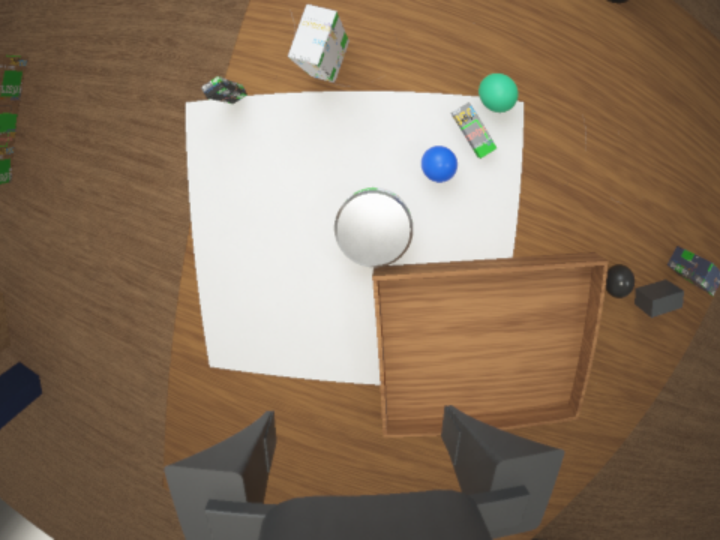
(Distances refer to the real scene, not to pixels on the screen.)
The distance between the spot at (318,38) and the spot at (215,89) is 5 inches.
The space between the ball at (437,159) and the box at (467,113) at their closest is 1 inch.
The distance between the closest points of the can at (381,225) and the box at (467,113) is 4 inches.
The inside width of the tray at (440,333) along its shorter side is 9 inches.
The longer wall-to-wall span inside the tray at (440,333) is 11 inches.
